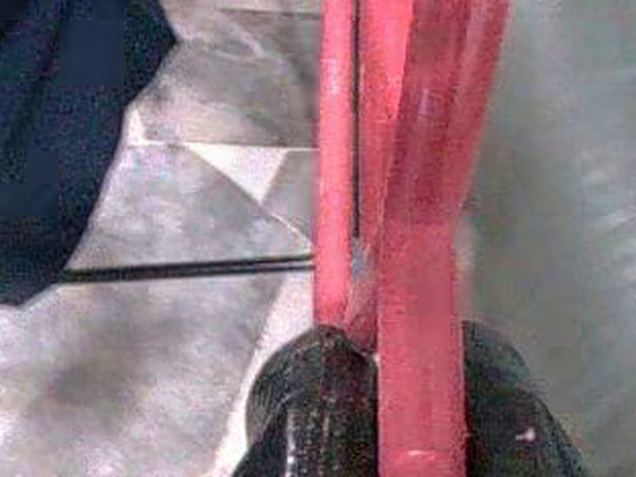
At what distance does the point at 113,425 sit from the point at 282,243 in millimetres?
283

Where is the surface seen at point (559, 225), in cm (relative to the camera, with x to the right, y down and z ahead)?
(15.1, -0.8, 51.8)

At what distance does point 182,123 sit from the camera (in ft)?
3.584

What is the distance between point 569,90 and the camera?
21.41 inches

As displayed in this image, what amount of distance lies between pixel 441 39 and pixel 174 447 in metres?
0.782

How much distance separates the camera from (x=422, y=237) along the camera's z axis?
6.8 centimetres

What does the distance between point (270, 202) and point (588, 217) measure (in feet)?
1.794

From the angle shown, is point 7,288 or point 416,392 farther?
point 7,288

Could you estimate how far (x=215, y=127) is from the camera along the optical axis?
1.094m

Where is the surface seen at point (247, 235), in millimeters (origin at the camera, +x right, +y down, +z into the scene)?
(-82, -2, 970)

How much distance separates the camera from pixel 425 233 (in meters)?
0.068

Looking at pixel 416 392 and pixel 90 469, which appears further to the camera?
pixel 90 469

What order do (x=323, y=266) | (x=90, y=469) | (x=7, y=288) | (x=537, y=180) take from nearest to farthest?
(x=323, y=266) → (x=7, y=288) → (x=537, y=180) → (x=90, y=469)

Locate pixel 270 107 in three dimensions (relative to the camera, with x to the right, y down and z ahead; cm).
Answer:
(-6.4, -17.3, 111.9)

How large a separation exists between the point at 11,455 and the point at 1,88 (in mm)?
581

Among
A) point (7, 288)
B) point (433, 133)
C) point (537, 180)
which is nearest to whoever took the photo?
point (433, 133)

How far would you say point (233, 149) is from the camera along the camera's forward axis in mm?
1066

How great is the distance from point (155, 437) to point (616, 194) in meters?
0.509

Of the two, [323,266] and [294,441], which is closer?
[294,441]

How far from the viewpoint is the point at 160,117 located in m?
1.097

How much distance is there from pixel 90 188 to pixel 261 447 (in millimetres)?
369

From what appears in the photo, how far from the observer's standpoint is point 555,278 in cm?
51.7

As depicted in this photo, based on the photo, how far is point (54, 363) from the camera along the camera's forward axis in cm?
85.6
